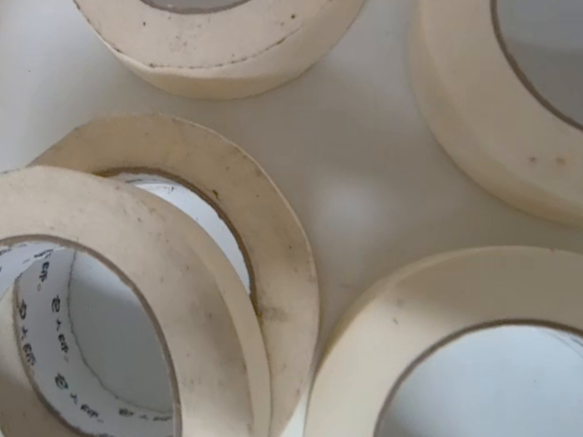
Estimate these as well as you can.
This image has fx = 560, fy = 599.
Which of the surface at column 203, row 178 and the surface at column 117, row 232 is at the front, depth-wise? The surface at column 117, row 232
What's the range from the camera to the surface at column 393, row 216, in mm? Around 210 mm
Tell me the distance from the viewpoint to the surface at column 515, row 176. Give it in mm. Around 181 mm
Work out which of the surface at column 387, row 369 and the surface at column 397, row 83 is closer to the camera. The surface at column 387, row 369
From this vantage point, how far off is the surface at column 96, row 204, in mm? Around 138 mm
